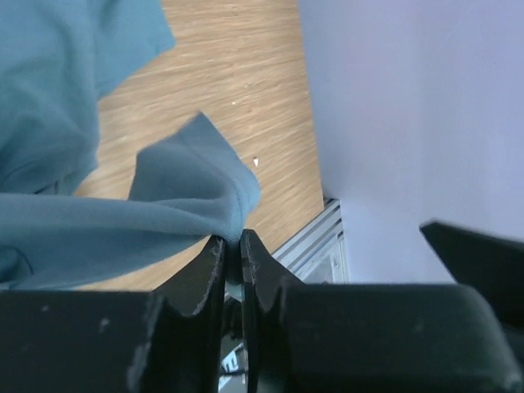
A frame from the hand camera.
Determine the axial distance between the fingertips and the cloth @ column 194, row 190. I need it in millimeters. 19mm
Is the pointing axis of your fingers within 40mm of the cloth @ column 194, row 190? yes
